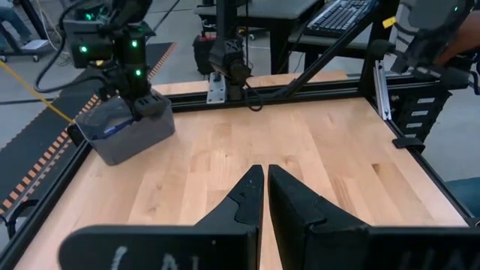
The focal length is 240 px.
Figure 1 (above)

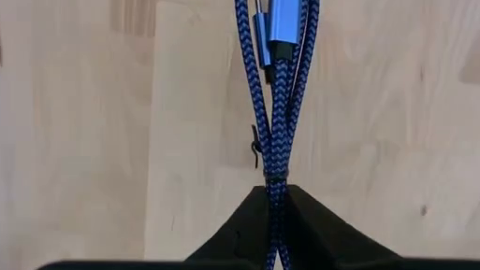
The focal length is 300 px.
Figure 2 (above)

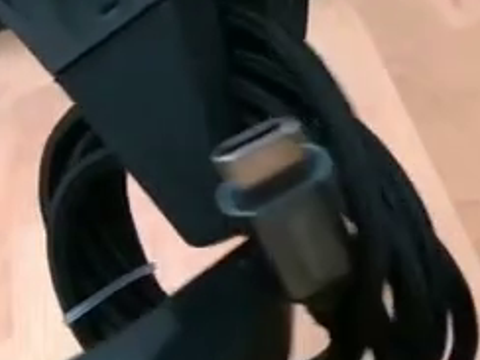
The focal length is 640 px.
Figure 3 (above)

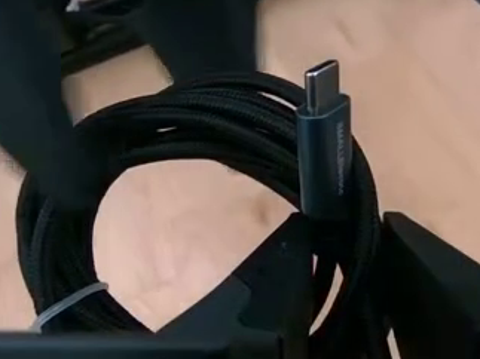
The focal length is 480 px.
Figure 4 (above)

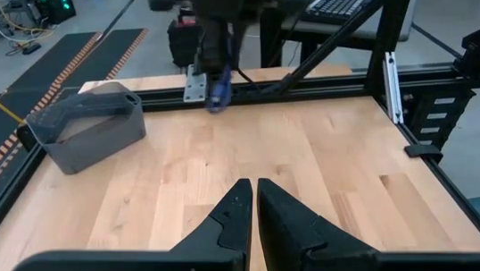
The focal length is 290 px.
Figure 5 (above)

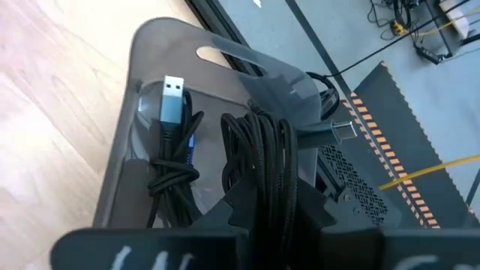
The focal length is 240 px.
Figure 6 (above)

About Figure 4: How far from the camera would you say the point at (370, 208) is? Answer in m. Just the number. 0.098
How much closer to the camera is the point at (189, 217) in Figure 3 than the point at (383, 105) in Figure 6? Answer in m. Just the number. 1.596
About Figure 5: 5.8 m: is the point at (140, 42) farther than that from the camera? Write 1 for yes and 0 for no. 0
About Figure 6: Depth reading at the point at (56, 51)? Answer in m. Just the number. 0.183
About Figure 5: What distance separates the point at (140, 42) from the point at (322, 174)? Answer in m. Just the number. 3.279
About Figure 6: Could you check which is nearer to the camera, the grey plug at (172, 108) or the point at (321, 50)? grey plug at (172, 108)
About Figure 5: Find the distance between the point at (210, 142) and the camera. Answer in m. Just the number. 0.586
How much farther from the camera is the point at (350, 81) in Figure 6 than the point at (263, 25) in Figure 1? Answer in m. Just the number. 0.692
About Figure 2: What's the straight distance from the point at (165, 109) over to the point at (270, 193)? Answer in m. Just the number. 0.120
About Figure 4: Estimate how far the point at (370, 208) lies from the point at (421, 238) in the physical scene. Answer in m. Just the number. 0.013
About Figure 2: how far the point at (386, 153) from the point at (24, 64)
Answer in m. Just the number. 0.235
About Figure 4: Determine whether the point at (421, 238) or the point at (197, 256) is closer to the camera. point at (421, 238)
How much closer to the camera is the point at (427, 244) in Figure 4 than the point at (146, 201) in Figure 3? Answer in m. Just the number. 0.287
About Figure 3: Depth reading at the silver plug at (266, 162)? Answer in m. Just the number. 0.089
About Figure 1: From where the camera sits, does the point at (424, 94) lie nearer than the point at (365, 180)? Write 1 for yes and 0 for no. 0
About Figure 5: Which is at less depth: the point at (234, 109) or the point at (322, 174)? point at (322, 174)
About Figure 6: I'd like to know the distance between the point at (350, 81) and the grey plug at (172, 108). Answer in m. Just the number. 1.662
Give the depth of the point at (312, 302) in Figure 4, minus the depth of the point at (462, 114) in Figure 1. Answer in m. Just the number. -1.845
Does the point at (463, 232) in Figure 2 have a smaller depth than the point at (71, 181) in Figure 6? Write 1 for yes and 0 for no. 0
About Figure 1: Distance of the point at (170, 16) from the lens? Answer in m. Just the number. 4.825
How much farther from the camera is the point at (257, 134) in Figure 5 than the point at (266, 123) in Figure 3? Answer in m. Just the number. 0.507
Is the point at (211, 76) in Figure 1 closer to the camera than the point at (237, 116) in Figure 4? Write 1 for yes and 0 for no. 0
